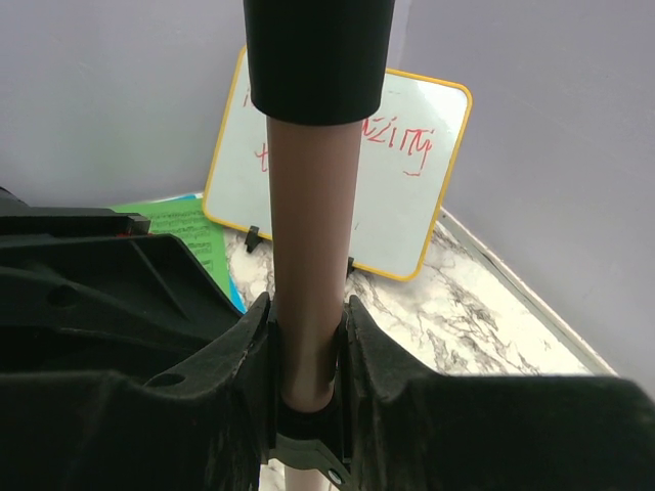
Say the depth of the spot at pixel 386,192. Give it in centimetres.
56.4 cm
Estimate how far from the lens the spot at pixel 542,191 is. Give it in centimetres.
56.8 cm
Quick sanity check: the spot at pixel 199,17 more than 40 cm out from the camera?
Yes
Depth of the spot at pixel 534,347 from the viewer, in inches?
21.1 in
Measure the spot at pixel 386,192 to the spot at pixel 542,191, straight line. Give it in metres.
0.225 m
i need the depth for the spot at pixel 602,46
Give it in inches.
17.9 in
